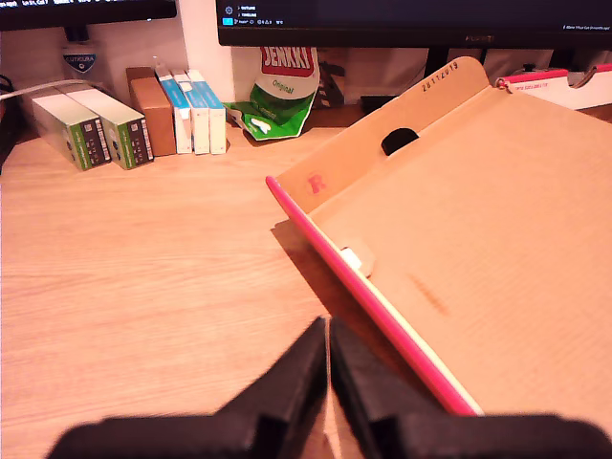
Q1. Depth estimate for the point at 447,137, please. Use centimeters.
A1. 35.1cm

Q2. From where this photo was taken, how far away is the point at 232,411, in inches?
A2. 3.2in

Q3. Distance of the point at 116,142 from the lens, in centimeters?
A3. 43.2cm

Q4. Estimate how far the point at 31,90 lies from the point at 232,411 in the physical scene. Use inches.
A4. 20.1in

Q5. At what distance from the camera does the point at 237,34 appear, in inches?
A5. 17.4in

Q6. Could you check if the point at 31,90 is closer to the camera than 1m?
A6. yep

